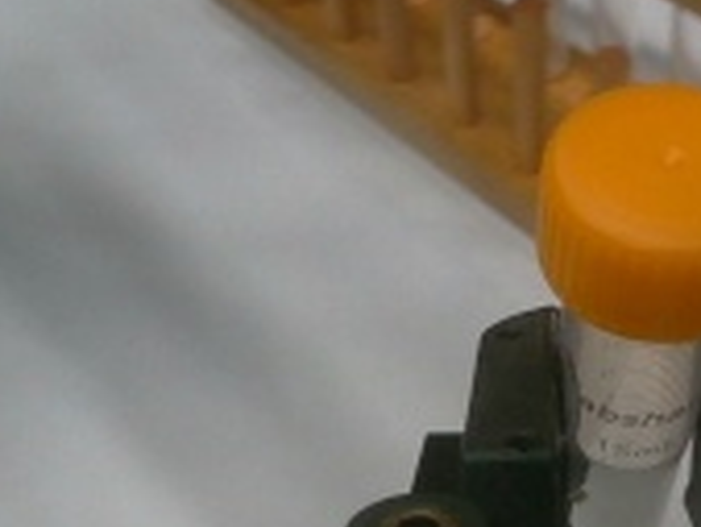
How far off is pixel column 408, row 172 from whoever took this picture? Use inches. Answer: About 12.0 in.
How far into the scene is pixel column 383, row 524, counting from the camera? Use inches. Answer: Roughly 2.8 in.
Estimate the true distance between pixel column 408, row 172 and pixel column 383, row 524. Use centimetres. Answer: The distance is about 24.0 cm.
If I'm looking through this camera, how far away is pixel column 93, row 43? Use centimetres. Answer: The camera is 37.0 cm from pixel column 93, row 43.
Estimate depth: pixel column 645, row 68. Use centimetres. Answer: Depth: 32.6 cm.
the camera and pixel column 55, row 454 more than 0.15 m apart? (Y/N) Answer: Y
